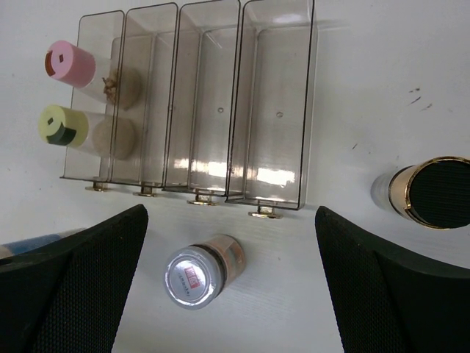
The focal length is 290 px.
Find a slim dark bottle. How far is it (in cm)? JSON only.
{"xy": [433, 193], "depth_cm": 15.8}
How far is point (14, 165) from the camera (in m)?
0.502
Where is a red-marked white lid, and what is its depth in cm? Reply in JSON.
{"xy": [192, 273], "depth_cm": 28.4}
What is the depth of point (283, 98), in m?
0.359
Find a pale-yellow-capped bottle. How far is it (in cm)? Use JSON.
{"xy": [62, 125], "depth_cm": 32.6}
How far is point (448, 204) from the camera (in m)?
0.156
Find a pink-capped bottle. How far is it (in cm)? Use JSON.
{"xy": [70, 62], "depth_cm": 32.7}
